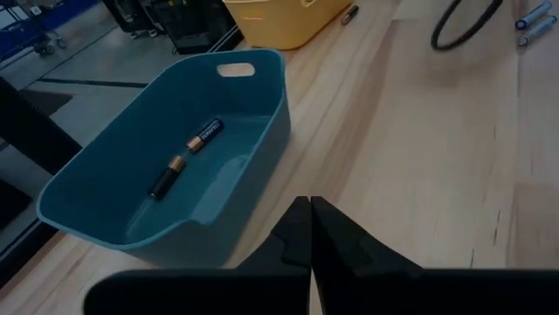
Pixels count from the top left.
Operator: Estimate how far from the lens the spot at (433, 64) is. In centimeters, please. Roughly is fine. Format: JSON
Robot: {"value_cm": 30}
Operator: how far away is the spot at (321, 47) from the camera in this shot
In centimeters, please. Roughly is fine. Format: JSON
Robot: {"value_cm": 40}
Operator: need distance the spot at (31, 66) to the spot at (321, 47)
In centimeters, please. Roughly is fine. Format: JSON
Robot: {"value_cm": 457}
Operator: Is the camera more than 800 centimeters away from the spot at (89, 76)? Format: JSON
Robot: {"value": false}
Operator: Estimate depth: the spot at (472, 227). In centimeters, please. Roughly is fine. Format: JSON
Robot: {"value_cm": 18}
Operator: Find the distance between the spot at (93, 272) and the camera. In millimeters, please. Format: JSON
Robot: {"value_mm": 249}
